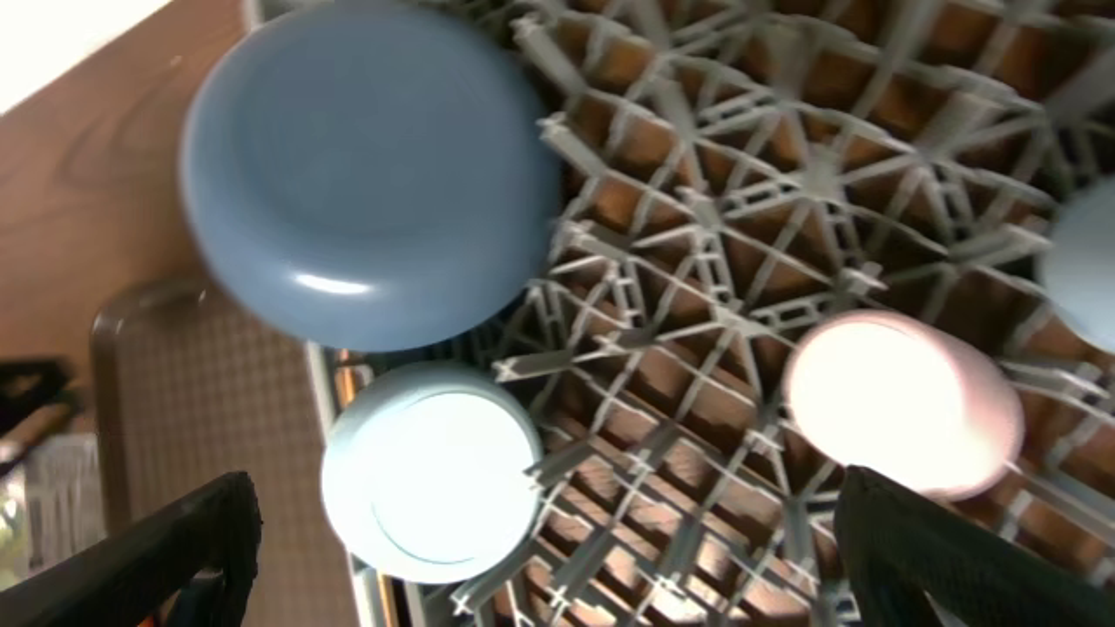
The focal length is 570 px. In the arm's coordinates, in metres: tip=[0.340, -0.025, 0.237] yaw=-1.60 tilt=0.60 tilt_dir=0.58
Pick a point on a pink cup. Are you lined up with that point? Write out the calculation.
Pink cup: pixel (899, 397)
Going straight down, the gripper lands at: (711, 393)
Error right in the image ≈ 0.075 m
Error up in the image ≈ 0.010 m
Image right, in the arm's axes = (cos(yaw), sin(yaw)) = (cos(-1.60), sin(-1.60)) = (-0.029, -1.000)
Image up, in the arm's axes = (-sin(yaw), cos(yaw)) = (1.000, -0.029)
Move = error right × image right + error up × image up = 0.075 × (-0.029, -1.000) + 0.010 × (1.000, -0.029) = (0.008, -0.075) m
Goal = tip + move = (0.340, -0.025) + (0.008, -0.075) = (0.348, -0.100) m
Distance to move = √(0.008² + (-0.075)²) = 0.075 m
Lined up (within 0.02 m)? 0.075 ≥ 0.02, so no
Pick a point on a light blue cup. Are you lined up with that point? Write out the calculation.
Light blue cup: pixel (373, 171)
Going straight down, the gripper lands at: (711, 393)
Error right in the image ≈ -0.139 m
Error up in the image ≈ 0.108 m
Image right, in the arm's axes = (cos(yaw), sin(yaw)) = (cos(-1.60), sin(-1.60)) = (-0.029, -1.000)
Image up, in the arm's axes = (-sin(yaw), cos(yaw)) = (1.000, -0.029)
Move = error right × image right + error up × image up = -0.139 × (-0.029, -1.000) + 0.108 × (1.000, -0.029) = (0.112, 0.136) m
Goal = tip + move = (0.340, -0.025) + (0.112, 0.136) = (0.452, 0.111) m
Distance to move = √(0.112² + 0.136²) = 0.176 m
Lined up (within 0.02 m)? 0.176 ≥ 0.02, so no
